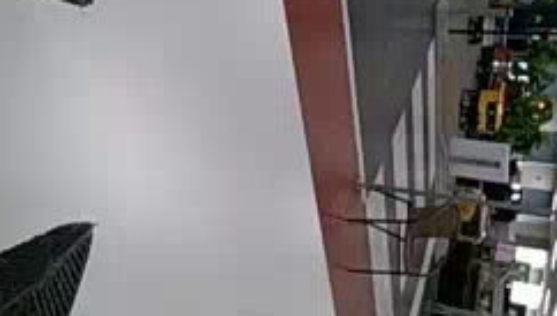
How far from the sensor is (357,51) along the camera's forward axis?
360.0 centimetres

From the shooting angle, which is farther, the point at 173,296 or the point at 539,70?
the point at 539,70

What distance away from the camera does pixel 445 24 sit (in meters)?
6.799

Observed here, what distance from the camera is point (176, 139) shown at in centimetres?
48.7

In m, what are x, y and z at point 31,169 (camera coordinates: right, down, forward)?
(-0.183, 0.008, 0.371)

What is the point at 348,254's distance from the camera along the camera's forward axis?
3.930 m

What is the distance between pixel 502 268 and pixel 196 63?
11.683m

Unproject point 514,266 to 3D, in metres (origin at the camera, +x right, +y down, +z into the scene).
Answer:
(5.177, 2.358, 11.091)

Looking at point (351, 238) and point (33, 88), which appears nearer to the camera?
point (33, 88)

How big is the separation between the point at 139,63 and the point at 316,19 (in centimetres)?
248.8

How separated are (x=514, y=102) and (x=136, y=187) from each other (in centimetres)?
1146.0

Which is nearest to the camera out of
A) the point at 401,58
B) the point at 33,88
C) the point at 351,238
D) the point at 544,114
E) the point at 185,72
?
the point at 33,88

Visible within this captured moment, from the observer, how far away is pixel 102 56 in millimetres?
401

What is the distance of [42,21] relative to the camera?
354 mm

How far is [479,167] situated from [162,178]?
800.2 centimetres

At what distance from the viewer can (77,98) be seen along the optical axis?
0.391m

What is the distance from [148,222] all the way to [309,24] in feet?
7.843

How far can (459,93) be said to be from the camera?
9211mm

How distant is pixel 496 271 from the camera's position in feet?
35.131

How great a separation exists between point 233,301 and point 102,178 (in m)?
0.256

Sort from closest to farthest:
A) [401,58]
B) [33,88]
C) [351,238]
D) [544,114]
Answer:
[33,88]
[351,238]
[401,58]
[544,114]

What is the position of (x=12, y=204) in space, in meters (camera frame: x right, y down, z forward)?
(-0.191, 0.033, 0.363)

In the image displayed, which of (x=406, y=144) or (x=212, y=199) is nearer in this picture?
(x=212, y=199)
